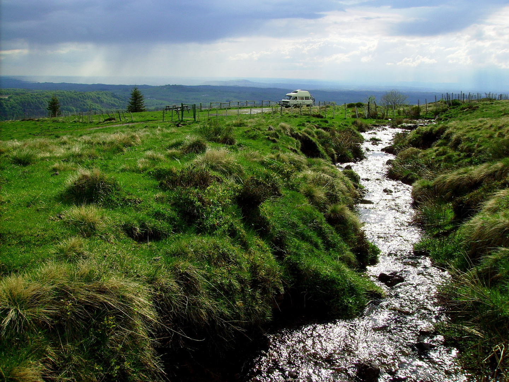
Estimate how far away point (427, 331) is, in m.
7.723
